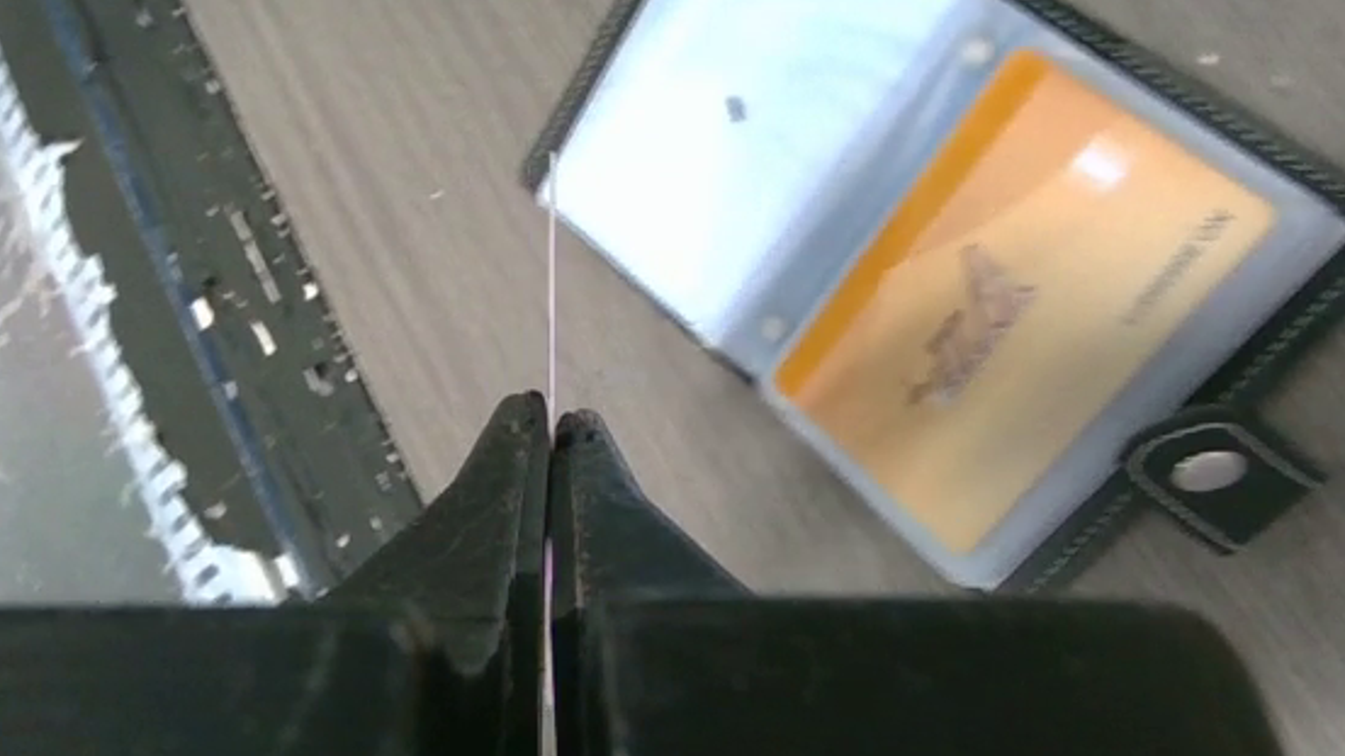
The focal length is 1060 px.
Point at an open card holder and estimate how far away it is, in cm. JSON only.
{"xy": [820, 144], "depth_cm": 22.2}
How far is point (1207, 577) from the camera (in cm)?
19.5
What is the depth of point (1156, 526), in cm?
19.9
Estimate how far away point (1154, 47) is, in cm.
19.3
